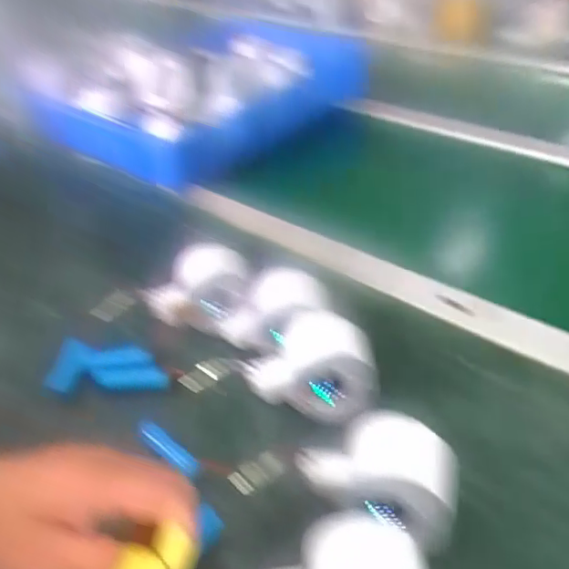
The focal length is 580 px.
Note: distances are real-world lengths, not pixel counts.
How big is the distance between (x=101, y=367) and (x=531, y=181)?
53.7 centimetres

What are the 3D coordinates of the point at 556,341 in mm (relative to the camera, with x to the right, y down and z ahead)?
(213, 45, 454)

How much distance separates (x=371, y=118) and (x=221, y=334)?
51.2 centimetres

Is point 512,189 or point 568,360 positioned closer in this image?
point 568,360

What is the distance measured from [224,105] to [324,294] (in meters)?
0.328

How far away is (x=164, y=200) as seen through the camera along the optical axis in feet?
2.096

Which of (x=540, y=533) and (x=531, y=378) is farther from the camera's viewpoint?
(x=531, y=378)

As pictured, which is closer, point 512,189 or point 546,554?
point 546,554

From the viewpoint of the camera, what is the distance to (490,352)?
458 millimetres

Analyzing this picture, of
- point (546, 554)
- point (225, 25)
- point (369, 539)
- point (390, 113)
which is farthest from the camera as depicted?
point (225, 25)

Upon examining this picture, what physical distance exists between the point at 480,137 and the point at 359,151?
0.223 m

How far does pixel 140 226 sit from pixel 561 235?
54.3cm

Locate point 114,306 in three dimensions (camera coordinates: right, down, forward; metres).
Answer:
(-0.133, 0.017, 0.452)

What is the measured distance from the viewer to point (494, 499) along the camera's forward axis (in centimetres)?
36.0

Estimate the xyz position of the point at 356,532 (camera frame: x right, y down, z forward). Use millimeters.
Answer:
(37, 127, 297)

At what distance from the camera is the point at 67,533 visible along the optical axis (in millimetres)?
271

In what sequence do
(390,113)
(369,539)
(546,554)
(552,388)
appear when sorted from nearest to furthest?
(369,539) < (546,554) < (552,388) < (390,113)

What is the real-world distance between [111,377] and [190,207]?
25.3cm

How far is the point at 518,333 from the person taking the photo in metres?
0.464

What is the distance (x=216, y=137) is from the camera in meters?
0.668

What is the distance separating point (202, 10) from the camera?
4.010ft

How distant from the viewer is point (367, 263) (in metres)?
0.548

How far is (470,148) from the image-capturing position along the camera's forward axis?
78.3 cm
